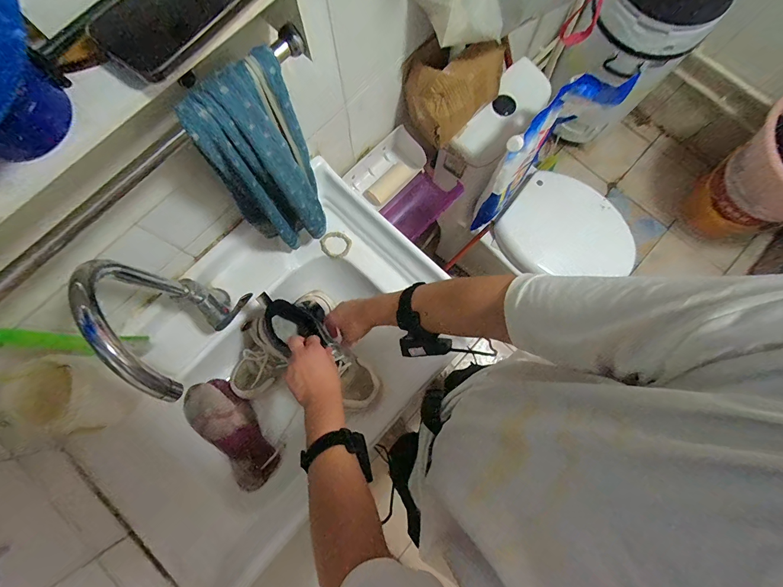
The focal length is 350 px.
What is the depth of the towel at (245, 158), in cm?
51.0
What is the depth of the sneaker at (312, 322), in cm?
64.8
